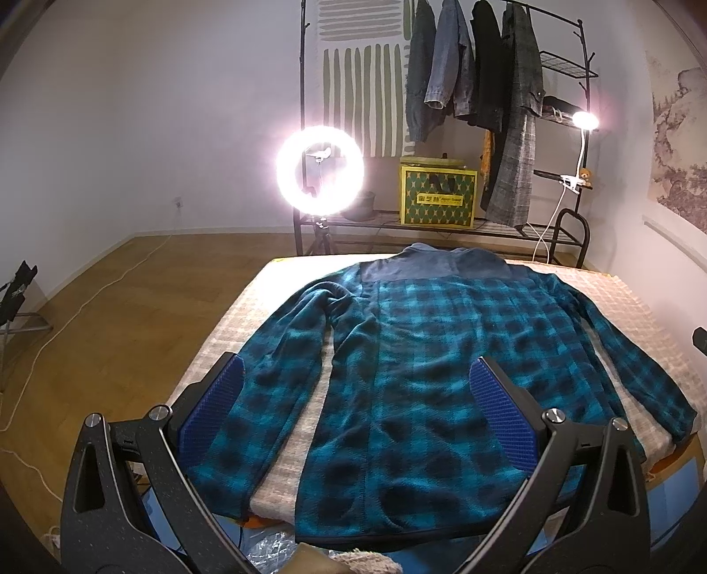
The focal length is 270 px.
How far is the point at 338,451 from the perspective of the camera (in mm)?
268

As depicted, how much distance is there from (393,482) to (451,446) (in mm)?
86

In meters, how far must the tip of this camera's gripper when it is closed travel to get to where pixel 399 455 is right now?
0.220

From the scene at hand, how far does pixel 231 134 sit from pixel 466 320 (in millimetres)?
1762

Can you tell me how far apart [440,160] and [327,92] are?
603 mm

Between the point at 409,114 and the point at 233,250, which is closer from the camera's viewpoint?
the point at 409,114

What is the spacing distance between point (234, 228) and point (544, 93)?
2.006m

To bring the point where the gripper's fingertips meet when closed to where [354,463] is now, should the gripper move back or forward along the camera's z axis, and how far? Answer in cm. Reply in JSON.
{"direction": "forward", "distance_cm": 12.4}

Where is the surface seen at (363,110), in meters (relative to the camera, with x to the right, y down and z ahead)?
(0.041, -0.734, 1.019)

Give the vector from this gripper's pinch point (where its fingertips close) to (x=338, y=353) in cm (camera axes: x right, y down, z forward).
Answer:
(-2.3, 8.1, 27.8)

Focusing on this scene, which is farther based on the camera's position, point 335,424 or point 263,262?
point 263,262

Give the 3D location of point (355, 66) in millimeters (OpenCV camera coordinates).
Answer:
(8, -925, 913)

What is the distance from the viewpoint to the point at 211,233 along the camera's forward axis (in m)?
1.871

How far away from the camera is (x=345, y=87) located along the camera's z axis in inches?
38.25

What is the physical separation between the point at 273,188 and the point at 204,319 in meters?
0.985

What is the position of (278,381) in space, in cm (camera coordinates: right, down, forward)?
(-11.3, 15.4, 37.7)

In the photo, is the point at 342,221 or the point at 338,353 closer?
the point at 338,353

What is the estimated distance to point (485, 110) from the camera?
74.9 centimetres

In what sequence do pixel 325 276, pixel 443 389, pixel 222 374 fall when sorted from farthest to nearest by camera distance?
pixel 325 276, pixel 443 389, pixel 222 374

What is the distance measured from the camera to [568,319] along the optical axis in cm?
42.0

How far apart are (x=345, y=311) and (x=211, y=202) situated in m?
1.729

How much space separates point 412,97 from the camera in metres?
0.795

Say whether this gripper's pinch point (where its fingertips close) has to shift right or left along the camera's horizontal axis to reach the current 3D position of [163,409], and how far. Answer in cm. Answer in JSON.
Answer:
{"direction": "left", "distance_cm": 6.3}

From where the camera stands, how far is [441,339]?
1.430ft

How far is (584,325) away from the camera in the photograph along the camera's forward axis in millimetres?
424

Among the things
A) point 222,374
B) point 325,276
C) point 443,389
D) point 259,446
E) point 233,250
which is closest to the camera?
point 222,374

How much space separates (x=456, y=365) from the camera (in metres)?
0.382
